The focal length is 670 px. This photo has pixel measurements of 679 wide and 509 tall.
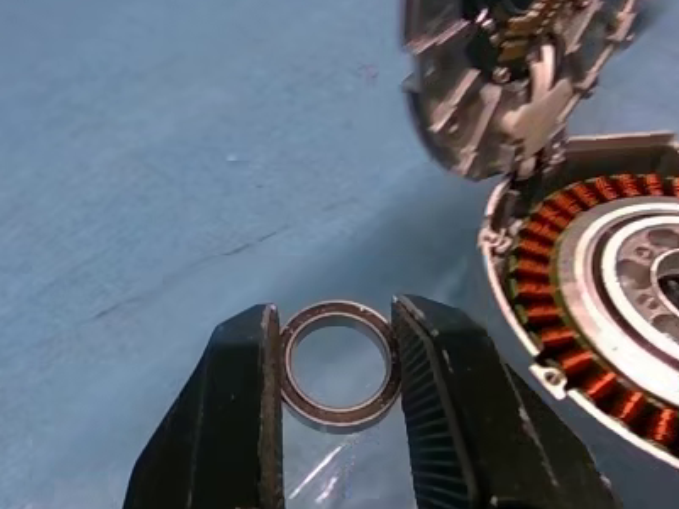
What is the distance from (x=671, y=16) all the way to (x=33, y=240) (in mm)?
251

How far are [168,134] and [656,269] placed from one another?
5.31 inches

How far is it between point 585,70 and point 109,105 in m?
0.137

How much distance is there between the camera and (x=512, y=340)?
125 mm

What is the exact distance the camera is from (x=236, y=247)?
0.569ft

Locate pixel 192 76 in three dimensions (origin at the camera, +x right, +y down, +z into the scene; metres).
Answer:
(-0.049, -0.059, 0.218)

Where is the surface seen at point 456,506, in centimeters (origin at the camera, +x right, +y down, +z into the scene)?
(1.2, 2.6, 7.0)

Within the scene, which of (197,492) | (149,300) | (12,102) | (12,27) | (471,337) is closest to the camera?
(197,492)

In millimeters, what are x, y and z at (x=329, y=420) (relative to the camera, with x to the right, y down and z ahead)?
(-2, 23, 95)

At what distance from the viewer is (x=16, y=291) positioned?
15.7cm

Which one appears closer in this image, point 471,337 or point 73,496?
point 471,337

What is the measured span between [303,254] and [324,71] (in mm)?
81

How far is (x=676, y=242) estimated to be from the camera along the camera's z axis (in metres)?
0.148

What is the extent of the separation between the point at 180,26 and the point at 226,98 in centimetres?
4.7

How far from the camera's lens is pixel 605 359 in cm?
12.8

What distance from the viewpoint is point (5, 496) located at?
12.7 centimetres

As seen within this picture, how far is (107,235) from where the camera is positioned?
0.562 ft

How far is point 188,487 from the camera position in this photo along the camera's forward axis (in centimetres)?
6.5

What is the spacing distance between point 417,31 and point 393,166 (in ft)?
0.302

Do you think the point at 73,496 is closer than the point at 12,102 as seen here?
Yes

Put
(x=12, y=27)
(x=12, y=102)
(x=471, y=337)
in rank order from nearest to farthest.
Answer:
(x=471, y=337), (x=12, y=102), (x=12, y=27)

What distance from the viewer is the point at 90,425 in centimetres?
13.8
